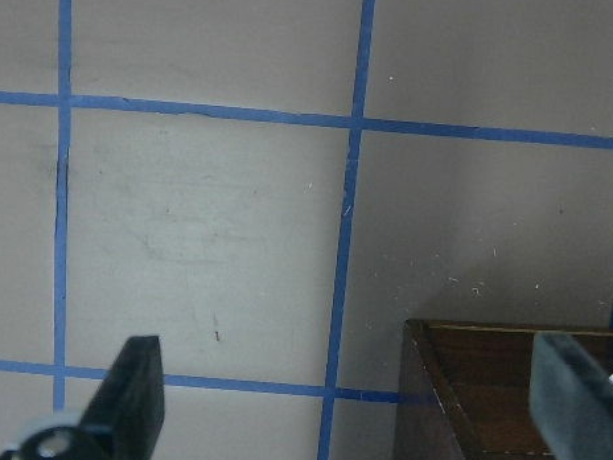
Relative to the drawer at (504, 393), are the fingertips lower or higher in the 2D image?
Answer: In the 2D image, the fingertips appear higher than the drawer at (504, 393).
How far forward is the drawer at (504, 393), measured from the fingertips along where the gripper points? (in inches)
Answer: 8.8 in ahead.
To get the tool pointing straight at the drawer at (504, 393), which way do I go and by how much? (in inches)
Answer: Just 4.5 in right and 5.6 in down.
